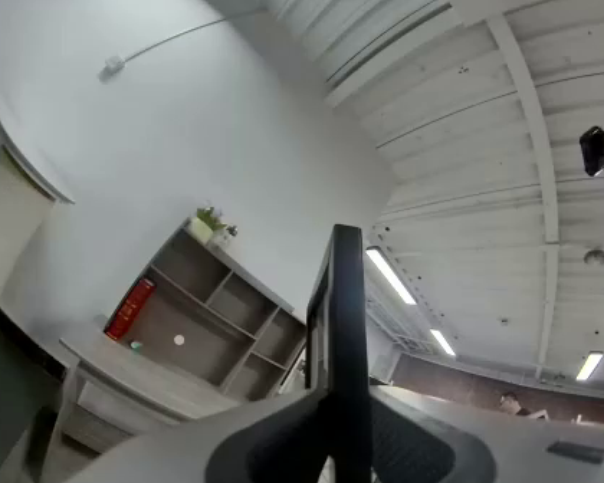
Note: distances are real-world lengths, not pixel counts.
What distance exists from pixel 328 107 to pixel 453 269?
88.89 inches

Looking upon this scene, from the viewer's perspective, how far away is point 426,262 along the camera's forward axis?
8.278 feet

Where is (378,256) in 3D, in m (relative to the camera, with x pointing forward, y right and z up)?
(2.311, 0.851, -0.152)

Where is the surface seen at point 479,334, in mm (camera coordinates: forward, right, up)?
(2834, 3129, -1533)

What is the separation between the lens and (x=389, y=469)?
0.06 metres

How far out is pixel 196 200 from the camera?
3.509ft

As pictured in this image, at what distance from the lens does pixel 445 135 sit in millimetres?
1389

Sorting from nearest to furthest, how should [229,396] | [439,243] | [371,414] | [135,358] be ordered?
[371,414]
[135,358]
[229,396]
[439,243]

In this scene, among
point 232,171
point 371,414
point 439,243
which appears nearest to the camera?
point 371,414

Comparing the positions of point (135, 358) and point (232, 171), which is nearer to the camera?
point (135, 358)

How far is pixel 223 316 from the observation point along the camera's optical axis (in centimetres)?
99.2

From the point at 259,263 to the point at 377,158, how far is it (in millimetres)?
1390

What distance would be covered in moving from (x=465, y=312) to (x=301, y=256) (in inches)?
120.30

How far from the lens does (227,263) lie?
1.00m

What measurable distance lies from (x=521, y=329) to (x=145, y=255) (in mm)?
4305

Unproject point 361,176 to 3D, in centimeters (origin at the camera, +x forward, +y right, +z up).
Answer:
(170.2, 46.5, 53.5)

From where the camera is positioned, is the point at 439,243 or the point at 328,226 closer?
the point at 328,226

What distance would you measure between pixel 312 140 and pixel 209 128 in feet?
2.21

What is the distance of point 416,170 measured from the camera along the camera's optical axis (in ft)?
5.77

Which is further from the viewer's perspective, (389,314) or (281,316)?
(389,314)

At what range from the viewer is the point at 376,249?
2282 millimetres

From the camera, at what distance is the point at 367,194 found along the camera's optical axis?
5.629 ft

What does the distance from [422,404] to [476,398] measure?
5.95 meters
